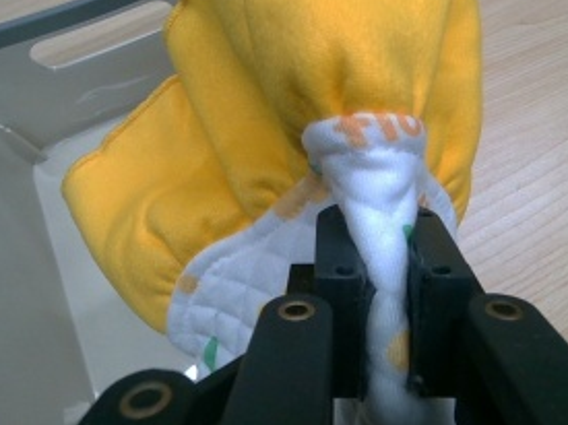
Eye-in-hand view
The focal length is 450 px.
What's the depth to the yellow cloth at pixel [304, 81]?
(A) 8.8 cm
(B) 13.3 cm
A
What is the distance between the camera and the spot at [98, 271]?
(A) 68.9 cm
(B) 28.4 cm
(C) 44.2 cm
B
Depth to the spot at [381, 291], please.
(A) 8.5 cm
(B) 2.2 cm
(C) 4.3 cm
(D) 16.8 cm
A
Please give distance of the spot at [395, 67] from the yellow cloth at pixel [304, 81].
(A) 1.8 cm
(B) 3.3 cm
A
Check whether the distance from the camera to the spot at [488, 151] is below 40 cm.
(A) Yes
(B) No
A
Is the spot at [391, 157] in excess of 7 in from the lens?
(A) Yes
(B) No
B
